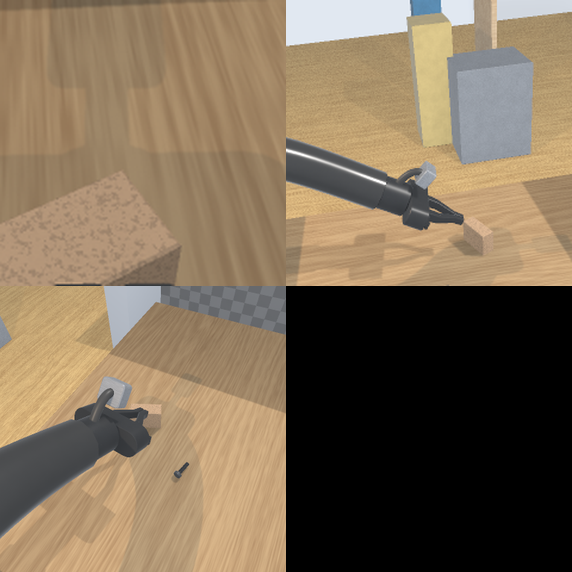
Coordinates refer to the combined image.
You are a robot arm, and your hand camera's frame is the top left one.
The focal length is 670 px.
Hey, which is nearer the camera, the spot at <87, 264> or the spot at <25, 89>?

The spot at <87, 264>

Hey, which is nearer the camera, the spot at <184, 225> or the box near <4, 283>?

The box near <4, 283>

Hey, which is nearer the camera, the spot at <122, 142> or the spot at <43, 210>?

The spot at <43, 210>

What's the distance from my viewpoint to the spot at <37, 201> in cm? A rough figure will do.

23 centimeters

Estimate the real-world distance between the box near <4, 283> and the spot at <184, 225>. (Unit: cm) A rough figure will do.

9 centimeters

